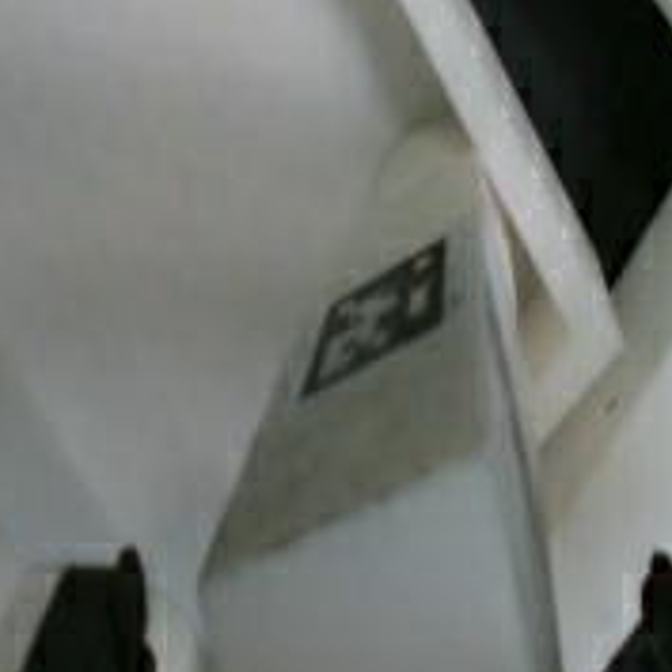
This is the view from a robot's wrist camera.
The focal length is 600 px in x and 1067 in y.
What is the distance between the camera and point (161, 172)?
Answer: Estimated at 14.9 cm.
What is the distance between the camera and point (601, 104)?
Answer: Estimated at 12.5 cm.
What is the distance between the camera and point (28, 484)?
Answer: Estimated at 17.9 cm.
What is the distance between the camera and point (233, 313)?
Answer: Estimated at 15.4 cm.
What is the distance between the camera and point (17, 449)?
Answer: Estimated at 17.7 cm.
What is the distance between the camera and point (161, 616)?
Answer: Estimated at 17.6 cm.
